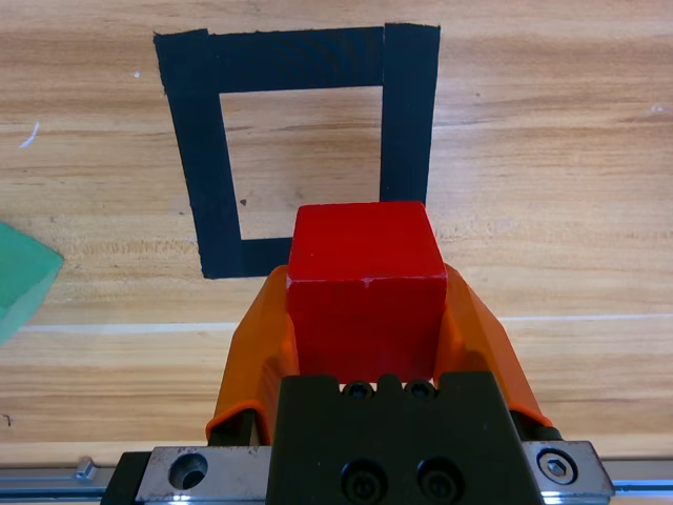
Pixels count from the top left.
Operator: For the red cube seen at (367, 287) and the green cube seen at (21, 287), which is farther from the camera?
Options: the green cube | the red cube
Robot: the green cube
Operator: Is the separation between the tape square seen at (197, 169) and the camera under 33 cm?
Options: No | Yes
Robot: Yes
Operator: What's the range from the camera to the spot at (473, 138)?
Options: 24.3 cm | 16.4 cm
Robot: 16.4 cm
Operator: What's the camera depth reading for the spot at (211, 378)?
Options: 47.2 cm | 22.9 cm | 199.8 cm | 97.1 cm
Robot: 22.9 cm
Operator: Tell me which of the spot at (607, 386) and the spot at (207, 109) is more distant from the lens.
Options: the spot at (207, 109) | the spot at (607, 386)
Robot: the spot at (607, 386)
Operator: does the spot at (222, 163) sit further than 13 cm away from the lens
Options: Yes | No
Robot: Yes
